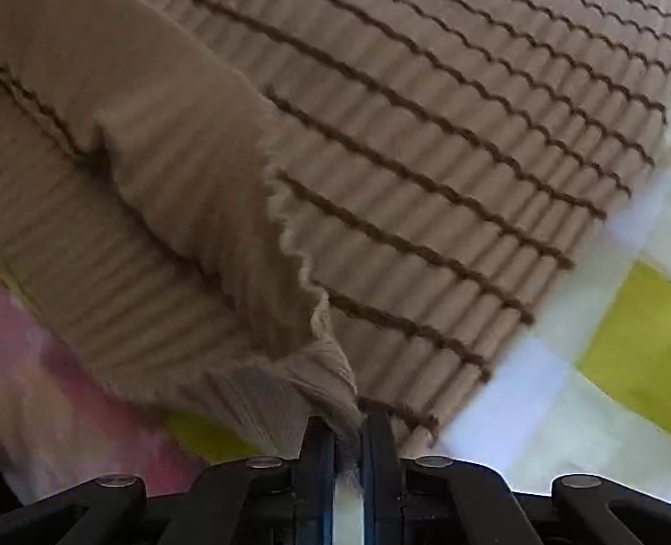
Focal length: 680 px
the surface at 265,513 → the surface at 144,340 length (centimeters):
14.3
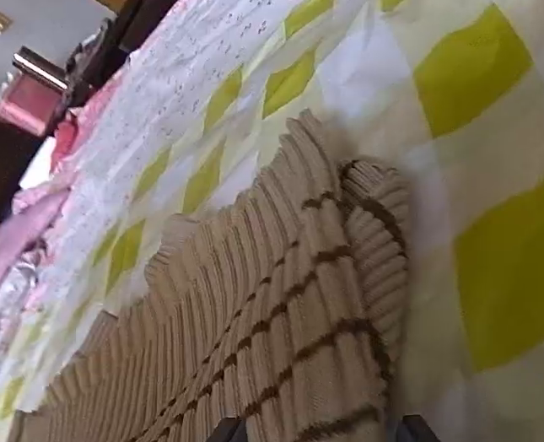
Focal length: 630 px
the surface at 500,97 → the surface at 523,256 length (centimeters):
7.8
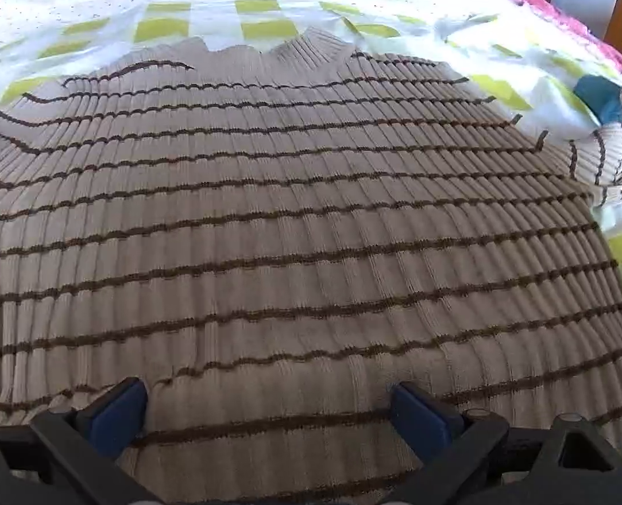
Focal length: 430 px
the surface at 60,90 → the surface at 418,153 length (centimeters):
25.7
